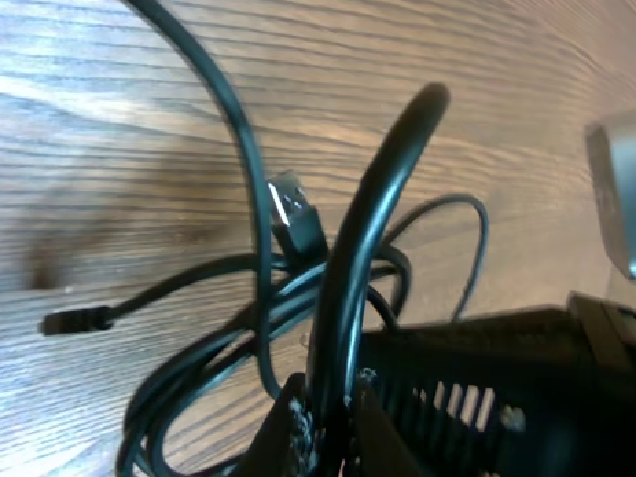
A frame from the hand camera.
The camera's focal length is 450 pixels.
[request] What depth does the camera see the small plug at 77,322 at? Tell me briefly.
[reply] The camera is separated from the small plug at 77,322 by 20.2 cm.
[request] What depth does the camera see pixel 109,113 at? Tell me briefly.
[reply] The camera is separated from pixel 109,113 by 19.2 cm.
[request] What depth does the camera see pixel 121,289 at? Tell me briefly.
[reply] The camera is separated from pixel 121,289 by 21.2 cm.
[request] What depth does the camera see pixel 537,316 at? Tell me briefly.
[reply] The camera is separated from pixel 537,316 by 13.6 cm.
